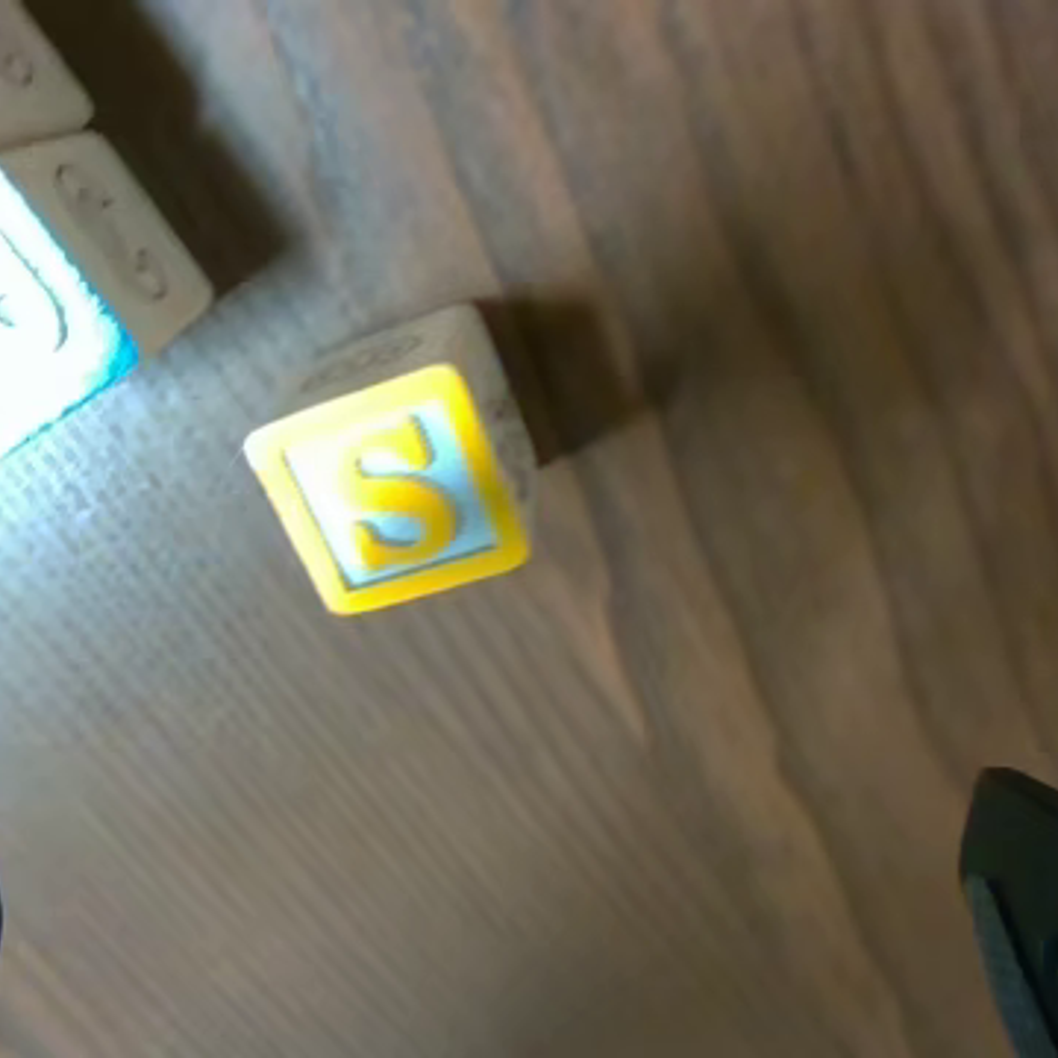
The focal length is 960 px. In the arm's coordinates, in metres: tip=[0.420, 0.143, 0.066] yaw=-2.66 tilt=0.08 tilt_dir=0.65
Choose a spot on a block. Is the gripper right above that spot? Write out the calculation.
Block: at (392, 456)
Spot straight below the gripper: (481, 544)
Gap right in the image ~ -0.010 m
Gap up in the image ~ 0.028 m
Image right, in the arm's axes = (cos(yaw), sin(yaw)) = (cos(-2.66), sin(-2.66)) = (-0.886, -0.463)
Image up, in the arm's axes = (-sin(yaw), cos(yaw)) = (0.463, -0.886)
Move = gap right * image right + gap up * image up = -0.010 * (-0.886, -0.463) + 0.028 * (0.463, -0.886) = (0.022, -0.020) m
New position = tip + move = (0.420, 0.143) + (0.022, -0.020) = (0.442, 0.123) m
Distance to move = sqrt(0.022**2 + (-0.020)**2) = 0.030 m
Lined up (within 0.02 m)? 0.030 >= 0.02, so no
